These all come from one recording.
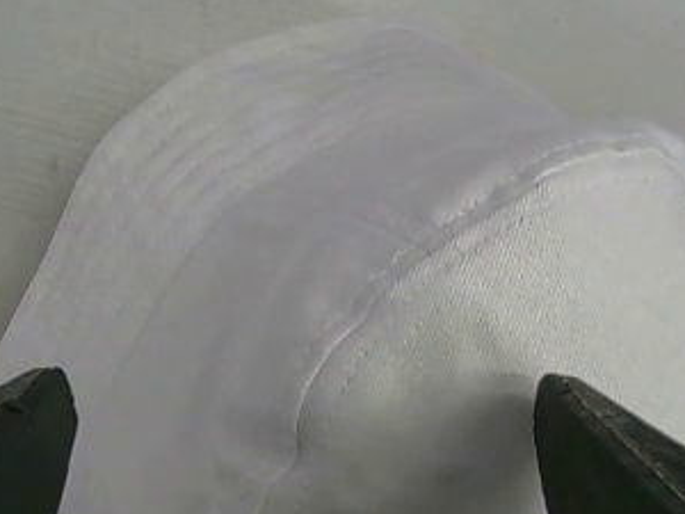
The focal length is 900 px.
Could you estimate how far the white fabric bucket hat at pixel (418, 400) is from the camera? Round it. The white fabric bucket hat at pixel (418, 400) lies at roughly 0.15 metres from the camera.
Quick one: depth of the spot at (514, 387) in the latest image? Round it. The spot at (514, 387) in the latest image is at a depth of 0.15 metres.
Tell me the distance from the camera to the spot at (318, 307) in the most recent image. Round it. From where the picture was taken, the spot at (318, 307) in the most recent image is about 0.16 metres away.
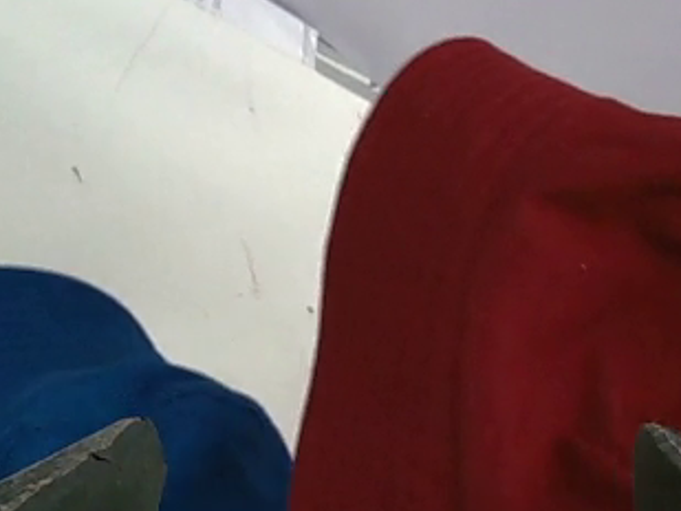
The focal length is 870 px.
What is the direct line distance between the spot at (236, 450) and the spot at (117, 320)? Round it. The estimated distance from the spot at (117, 320) to the spot at (236, 450) is 0.12 metres.
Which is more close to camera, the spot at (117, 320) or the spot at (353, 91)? Looking at the spot at (117, 320) and the spot at (353, 91), the camera sits closer to the spot at (117, 320).
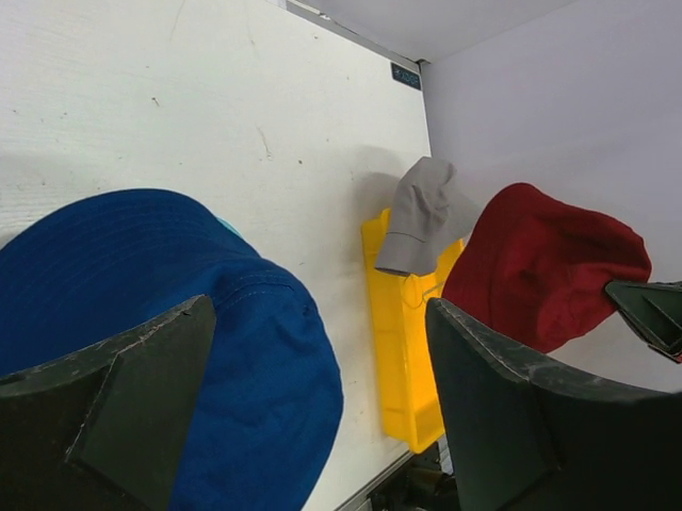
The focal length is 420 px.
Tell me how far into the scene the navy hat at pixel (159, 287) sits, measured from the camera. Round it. The navy hat at pixel (159, 287) lies at roughly 0.20 metres from the camera.
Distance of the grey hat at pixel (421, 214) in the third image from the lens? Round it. The grey hat at pixel (421, 214) in the third image appears at a camera distance of 0.61 metres.
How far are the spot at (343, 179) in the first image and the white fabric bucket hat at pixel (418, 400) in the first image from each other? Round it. The distance separating the spot at (343, 179) in the first image and the white fabric bucket hat at pixel (418, 400) in the first image is roughly 0.06 metres.
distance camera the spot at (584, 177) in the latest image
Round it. From where the picture was taken, the spot at (584, 177) in the latest image is about 0.75 metres away.
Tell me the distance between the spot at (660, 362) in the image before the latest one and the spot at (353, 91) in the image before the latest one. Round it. Going straight from the spot at (660, 362) in the image before the latest one to the spot at (353, 91) in the image before the latest one covers 0.64 metres.
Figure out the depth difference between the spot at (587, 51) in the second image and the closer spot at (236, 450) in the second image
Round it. Relative to the spot at (236, 450) in the second image, the spot at (587, 51) in the second image is further back by 0.54 metres.
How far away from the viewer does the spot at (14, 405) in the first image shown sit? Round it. From the look of it, the spot at (14, 405) in the first image shown is 0.12 metres from the camera.
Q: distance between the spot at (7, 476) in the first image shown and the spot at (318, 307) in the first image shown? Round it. The real-world distance between the spot at (7, 476) in the first image shown and the spot at (318, 307) in the first image shown is approximately 0.06 metres.
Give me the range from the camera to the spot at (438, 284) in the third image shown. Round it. The spot at (438, 284) in the third image shown is at a depth of 0.83 metres.
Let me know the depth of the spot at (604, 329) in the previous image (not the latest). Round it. Looking through the camera, the spot at (604, 329) in the previous image (not the latest) is about 0.22 metres away.
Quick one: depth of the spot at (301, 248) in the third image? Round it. In camera coordinates, the spot at (301, 248) in the third image has a depth of 0.57 metres.
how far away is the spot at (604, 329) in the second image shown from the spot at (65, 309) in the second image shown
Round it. The direct distance between the spot at (65, 309) in the second image shown and the spot at (604, 329) in the second image shown works out to 0.23 metres.
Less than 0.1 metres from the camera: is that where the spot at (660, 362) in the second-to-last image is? no
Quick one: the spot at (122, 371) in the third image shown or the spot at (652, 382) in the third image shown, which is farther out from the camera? Between the spot at (652, 382) in the third image shown and the spot at (122, 371) in the third image shown, the greater distance from the camera belongs to the spot at (652, 382) in the third image shown.
